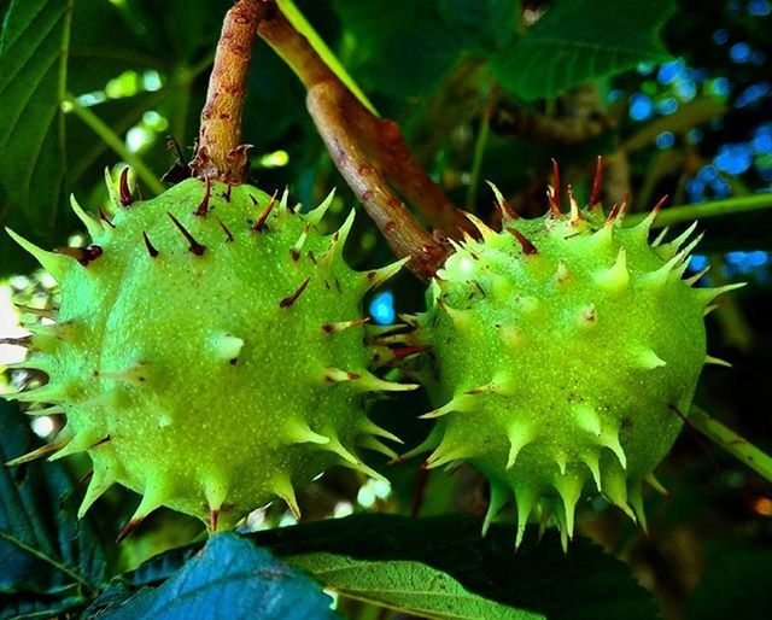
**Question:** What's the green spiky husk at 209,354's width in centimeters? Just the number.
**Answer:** 5.0

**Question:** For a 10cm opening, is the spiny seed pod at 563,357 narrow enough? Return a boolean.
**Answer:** True

